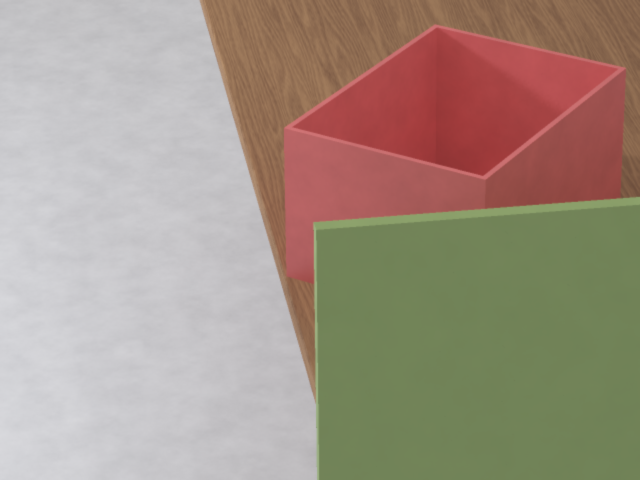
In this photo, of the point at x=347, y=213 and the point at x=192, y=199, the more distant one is the point at x=192, y=199.
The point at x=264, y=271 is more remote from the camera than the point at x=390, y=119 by 4 feet.
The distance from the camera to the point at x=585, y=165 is 12 feet.
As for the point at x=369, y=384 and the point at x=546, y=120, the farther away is the point at x=546, y=120.
